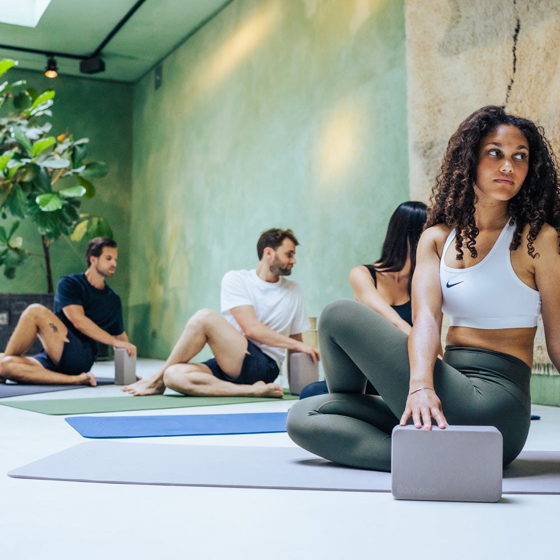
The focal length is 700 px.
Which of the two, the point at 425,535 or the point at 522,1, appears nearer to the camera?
the point at 425,535

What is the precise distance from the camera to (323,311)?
156 cm

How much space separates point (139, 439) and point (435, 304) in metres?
1.10

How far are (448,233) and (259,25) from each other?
14.3 feet

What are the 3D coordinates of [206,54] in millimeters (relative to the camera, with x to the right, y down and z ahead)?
(-667, -2056, 6402)

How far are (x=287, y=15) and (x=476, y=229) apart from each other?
4.00 m

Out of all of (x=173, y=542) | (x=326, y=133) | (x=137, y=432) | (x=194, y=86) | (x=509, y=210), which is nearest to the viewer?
(x=173, y=542)

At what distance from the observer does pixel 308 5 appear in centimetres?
481

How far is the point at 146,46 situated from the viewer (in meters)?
7.14

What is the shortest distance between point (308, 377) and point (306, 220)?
1507 millimetres

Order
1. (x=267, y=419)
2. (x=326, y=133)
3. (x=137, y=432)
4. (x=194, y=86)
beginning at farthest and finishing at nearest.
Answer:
1. (x=194, y=86)
2. (x=326, y=133)
3. (x=267, y=419)
4. (x=137, y=432)

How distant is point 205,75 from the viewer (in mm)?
6402

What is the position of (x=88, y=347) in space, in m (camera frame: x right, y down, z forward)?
(-1.14, 0.40, 4.19)

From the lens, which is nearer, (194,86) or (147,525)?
(147,525)

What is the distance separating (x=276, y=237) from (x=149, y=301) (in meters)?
4.19

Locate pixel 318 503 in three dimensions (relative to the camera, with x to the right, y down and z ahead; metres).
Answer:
(0.08, 0.44, 1.39)

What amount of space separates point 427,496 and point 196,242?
521cm

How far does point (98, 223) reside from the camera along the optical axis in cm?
731

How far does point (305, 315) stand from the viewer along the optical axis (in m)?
3.74

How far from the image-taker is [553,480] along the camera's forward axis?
5.16 feet

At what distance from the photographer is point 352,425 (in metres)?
1.63

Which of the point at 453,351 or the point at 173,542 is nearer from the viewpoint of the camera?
the point at 173,542

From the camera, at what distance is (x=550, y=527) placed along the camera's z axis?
123cm
